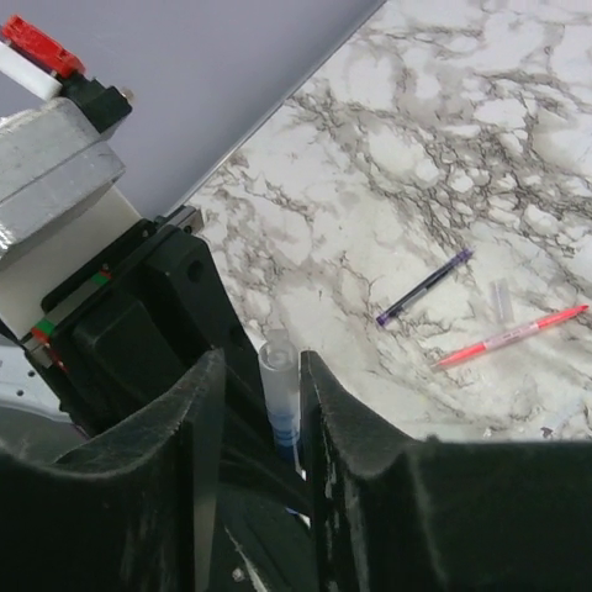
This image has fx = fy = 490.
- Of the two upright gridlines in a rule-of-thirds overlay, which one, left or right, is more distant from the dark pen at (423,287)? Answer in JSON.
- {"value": "left"}
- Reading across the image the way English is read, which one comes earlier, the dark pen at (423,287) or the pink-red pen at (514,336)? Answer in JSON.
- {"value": "the dark pen"}
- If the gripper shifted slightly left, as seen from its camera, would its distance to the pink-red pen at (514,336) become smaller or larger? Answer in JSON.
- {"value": "larger"}
